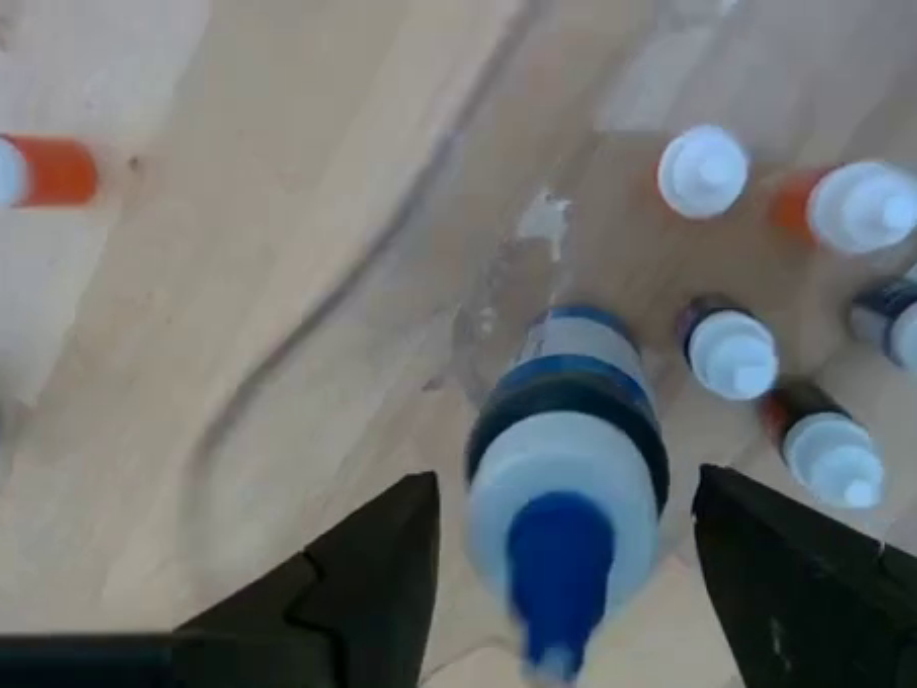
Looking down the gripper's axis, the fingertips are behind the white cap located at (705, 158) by 52 mm.
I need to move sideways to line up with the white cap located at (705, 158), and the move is 34 mm right.
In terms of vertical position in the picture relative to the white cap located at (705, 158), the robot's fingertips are further down.
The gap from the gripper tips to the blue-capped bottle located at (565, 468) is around 5 mm.
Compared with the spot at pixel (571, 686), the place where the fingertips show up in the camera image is higher.
